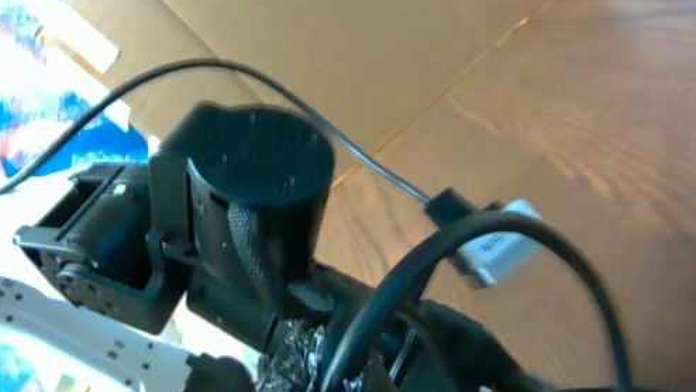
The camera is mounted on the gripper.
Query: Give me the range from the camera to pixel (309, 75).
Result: Pixel (309, 75) sits about 0.864 metres away.
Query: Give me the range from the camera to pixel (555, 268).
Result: Pixel (555, 268) sits about 0.435 metres away.
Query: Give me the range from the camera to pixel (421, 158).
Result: Pixel (421, 158) sits about 0.783 metres away.
